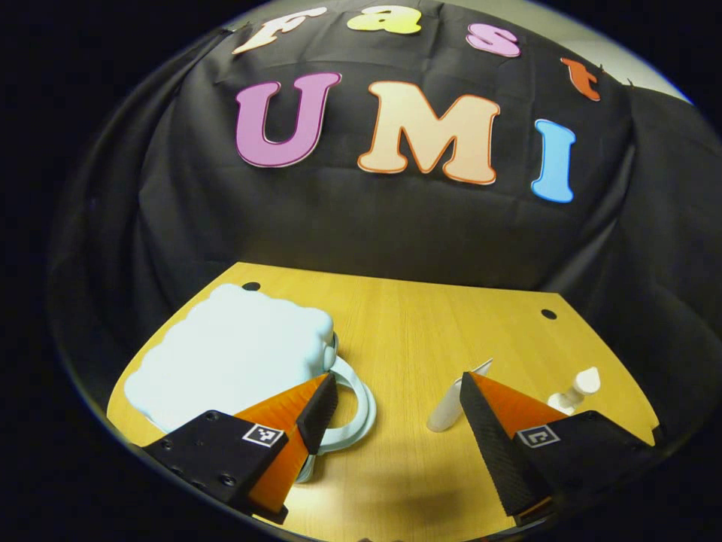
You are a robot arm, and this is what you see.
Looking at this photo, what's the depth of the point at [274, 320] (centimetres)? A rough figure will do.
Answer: 28 cm
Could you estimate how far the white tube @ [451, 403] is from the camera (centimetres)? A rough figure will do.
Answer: 21 cm
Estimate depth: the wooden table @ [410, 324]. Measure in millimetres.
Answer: 477 mm
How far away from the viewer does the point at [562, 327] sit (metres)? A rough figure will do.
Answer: 0.45 m
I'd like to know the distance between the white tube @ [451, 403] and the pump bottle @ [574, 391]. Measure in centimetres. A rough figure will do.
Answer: 14 cm
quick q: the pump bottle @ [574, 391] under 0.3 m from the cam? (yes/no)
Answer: Yes
